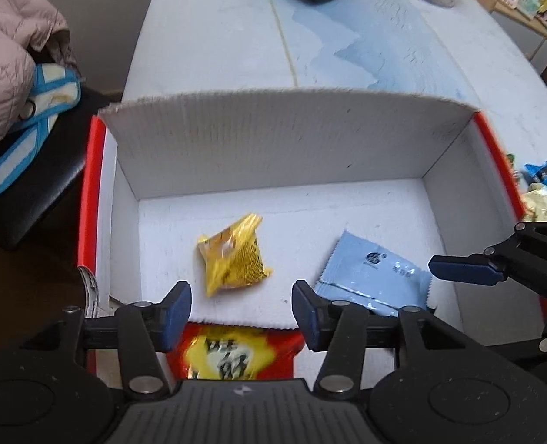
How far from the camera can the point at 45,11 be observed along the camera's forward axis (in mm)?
527

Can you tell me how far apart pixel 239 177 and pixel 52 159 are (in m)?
0.568

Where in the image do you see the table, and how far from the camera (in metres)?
[211, 21], 0.372 metres

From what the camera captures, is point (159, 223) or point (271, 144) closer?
point (271, 144)

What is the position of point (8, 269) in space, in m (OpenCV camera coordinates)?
(-0.944, 0.184, 0.878)

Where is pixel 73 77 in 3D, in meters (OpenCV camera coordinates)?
(-0.500, -0.366, 0.652)

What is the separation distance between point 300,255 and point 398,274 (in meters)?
0.079

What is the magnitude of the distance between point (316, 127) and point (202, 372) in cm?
17.1

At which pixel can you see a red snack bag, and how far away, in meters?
(241, 356), 0.169 meters

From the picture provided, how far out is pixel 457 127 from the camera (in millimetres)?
231

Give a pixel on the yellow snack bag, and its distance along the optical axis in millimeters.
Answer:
[233, 256], 208 millimeters

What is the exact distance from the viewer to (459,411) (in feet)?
0.158

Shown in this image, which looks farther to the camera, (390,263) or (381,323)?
(390,263)

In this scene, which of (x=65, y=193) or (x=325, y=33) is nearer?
(x=325, y=33)

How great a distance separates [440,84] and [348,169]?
0.254 meters

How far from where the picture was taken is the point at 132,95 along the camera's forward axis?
0.992 feet

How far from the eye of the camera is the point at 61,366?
57 millimetres

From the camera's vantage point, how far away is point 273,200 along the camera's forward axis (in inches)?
10.69

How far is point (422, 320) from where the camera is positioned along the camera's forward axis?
0.088 metres

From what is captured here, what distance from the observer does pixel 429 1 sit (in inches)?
19.93

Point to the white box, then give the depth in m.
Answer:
(289, 138), 0.222 m
